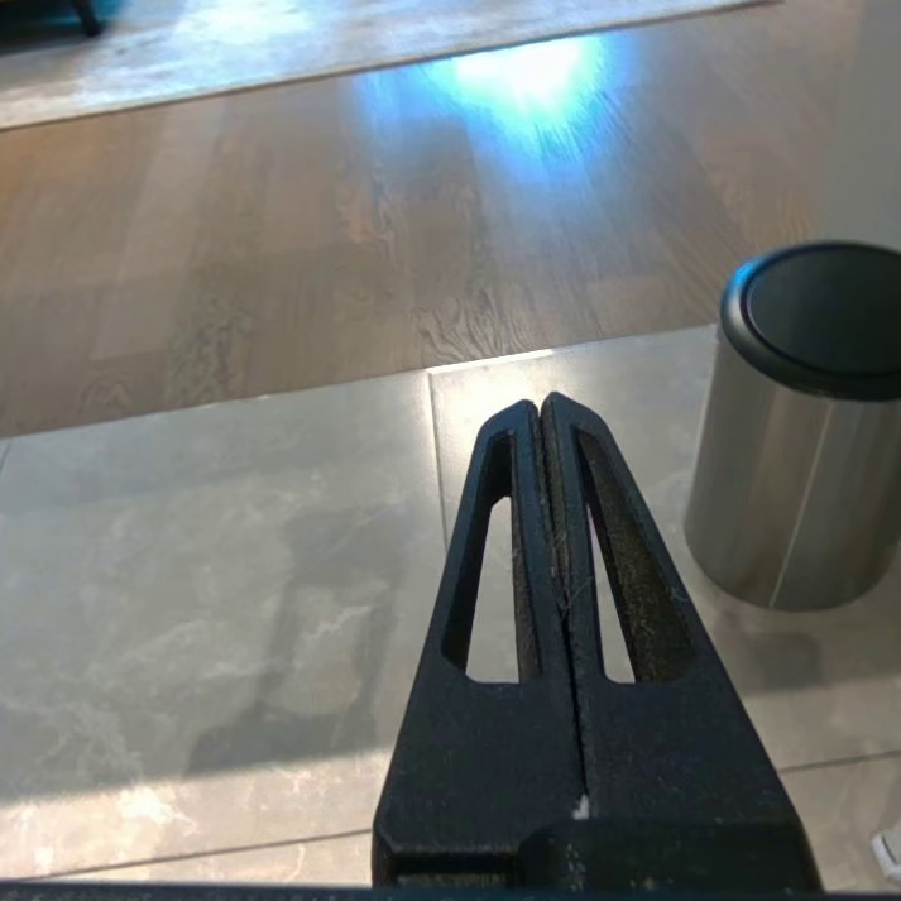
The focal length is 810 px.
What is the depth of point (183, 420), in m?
1.071
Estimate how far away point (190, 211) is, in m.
1.398
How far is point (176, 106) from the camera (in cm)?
167.3
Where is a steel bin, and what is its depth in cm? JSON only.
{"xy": [833, 416], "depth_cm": 61.8}
